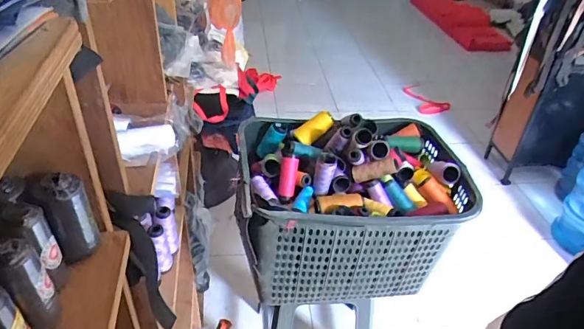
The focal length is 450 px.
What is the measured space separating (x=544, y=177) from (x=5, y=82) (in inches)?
96.01

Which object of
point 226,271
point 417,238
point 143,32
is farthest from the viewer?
point 226,271

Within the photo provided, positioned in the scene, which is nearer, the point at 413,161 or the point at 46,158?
the point at 46,158

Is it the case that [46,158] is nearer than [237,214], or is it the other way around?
[46,158]

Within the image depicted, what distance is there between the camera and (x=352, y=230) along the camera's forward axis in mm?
964

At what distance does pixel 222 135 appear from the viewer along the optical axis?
184.4 cm

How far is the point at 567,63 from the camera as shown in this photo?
1.944m

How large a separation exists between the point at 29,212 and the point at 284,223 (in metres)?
0.551

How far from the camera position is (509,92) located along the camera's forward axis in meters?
2.146

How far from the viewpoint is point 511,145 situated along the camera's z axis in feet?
7.388

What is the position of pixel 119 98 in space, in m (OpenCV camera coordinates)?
(-0.372, -0.143, 0.964)

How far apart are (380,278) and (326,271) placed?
14.2cm

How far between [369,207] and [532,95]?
148.8cm

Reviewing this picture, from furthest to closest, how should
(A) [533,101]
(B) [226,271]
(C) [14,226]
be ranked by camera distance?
(A) [533,101]
(B) [226,271]
(C) [14,226]

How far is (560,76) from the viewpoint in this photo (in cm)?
199.2

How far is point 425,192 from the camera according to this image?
1067mm

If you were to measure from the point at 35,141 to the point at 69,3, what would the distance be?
0.161 metres

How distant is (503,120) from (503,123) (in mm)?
15

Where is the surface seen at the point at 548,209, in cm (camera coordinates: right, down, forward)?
(128.0, 22.7, 222.8)

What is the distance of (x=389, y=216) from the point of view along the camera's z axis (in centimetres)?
95.9

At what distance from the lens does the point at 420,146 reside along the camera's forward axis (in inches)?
48.08

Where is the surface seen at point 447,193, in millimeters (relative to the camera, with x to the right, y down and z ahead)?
(382, 71, 1092)

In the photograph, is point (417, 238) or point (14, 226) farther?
point (417, 238)
